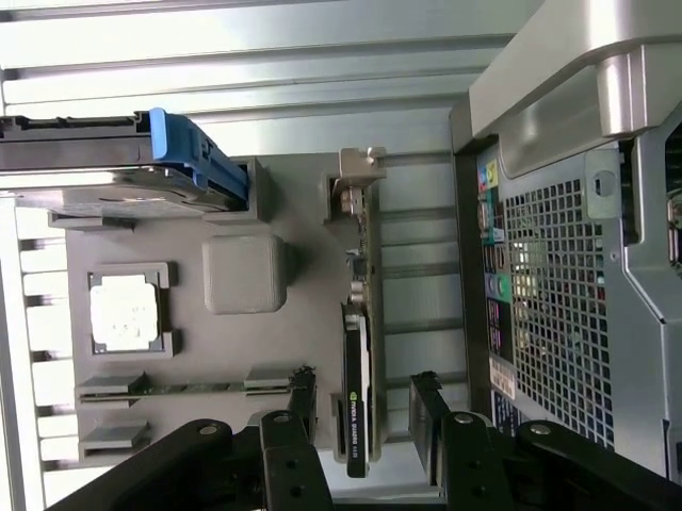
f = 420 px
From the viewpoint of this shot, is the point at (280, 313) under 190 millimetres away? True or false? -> False.
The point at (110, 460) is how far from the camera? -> Estimated at 270 millimetres.
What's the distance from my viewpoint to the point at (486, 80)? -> Roughly 217 millimetres from the viewpoint.
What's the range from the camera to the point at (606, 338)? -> It's about 159 millimetres away.
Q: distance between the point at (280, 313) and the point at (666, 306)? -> It's about 218 millimetres.
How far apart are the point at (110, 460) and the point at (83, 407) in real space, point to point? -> It's about 39 millimetres.
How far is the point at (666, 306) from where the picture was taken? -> I'd say 135 millimetres.
